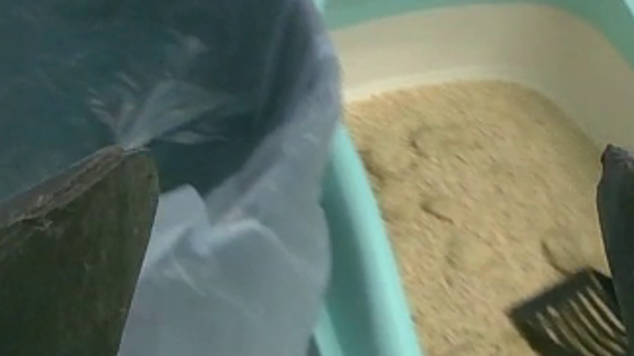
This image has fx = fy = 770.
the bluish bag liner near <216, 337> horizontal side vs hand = left
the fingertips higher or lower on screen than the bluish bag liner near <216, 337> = higher
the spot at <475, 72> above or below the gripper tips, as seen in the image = above
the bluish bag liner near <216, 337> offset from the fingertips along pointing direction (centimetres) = 2.3
